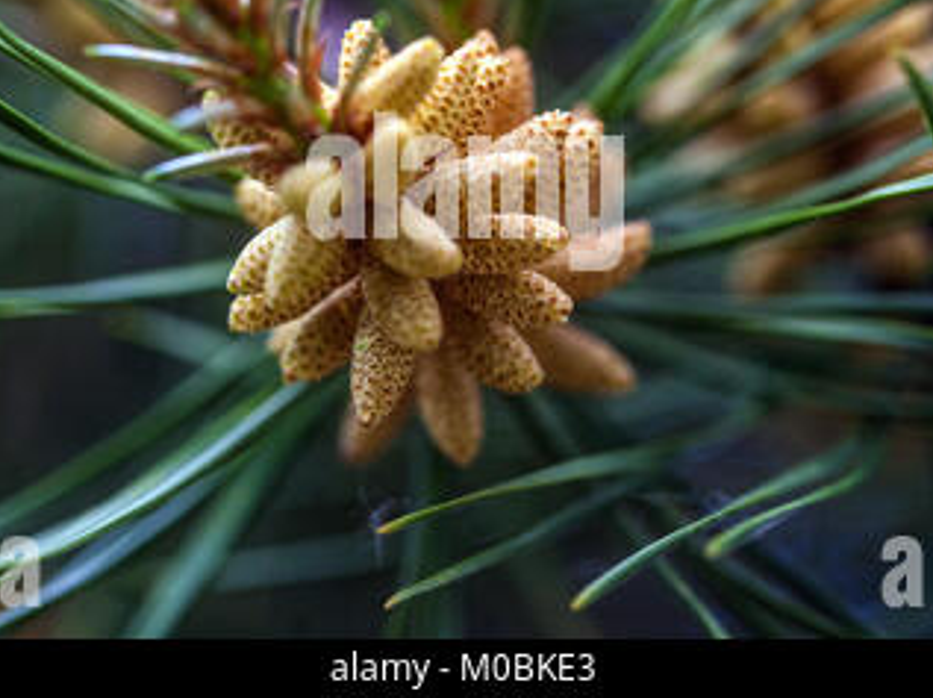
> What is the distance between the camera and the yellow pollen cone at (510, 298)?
12.4 centimetres, roughly.
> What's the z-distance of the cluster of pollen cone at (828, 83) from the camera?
Maybe 17.2 centimetres.
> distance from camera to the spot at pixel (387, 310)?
12.2 centimetres, roughly.
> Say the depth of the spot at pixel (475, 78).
12.3 centimetres from the camera.
